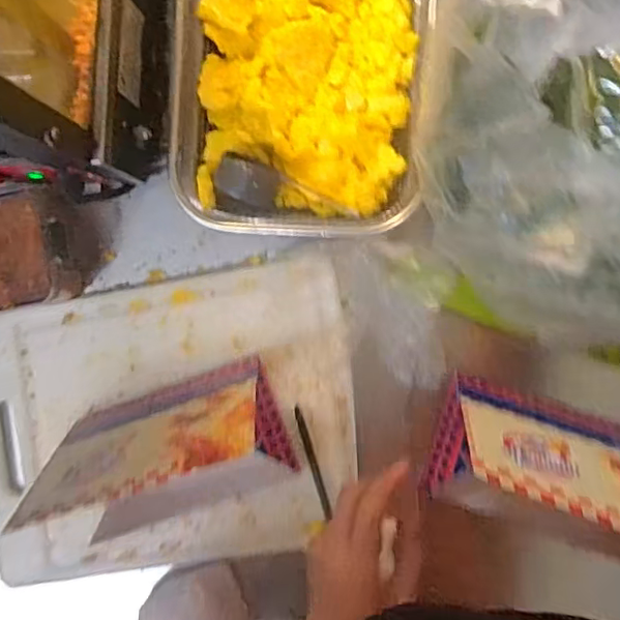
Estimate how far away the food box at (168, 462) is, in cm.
46.8
